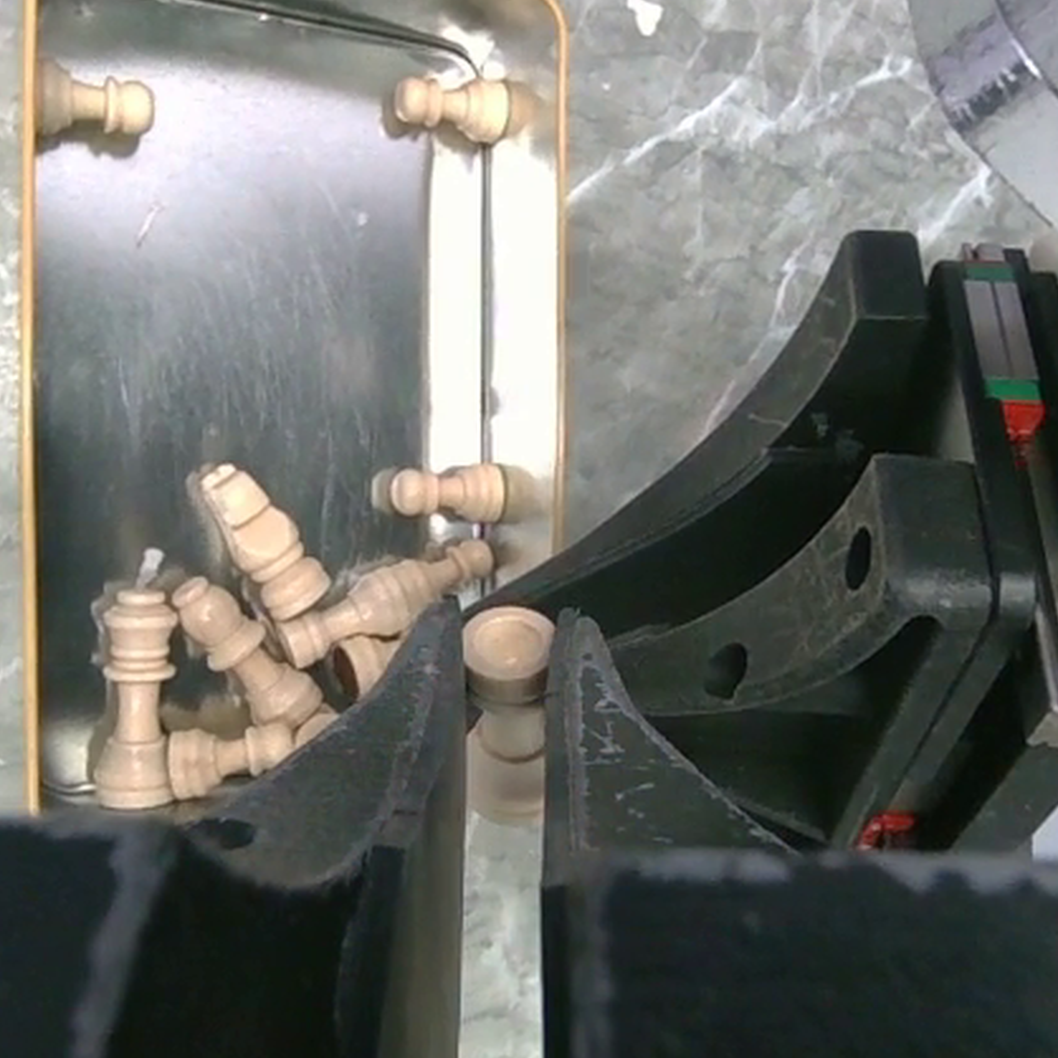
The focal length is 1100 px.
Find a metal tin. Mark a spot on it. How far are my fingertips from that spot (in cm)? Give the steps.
Where the fingertips would meet: pixel (521, 636), depth ≈ 14.9 cm
Metal tin: pixel (289, 259), depth ≈ 27.5 cm
Forward = object depth − fingertip depth = 27.5 − 14.9 = 12.6 cm
Right of the fingertips ≈ -6.4 cm
Down from the fingertips ≈ -8.0 cm
Total distance = √(forward² + right² + down²) = √(12.6² + (-6.4)² + (-8.0)²) = 16.2 cm
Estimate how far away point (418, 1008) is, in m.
0.087
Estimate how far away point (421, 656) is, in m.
0.120
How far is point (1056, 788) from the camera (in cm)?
14.6
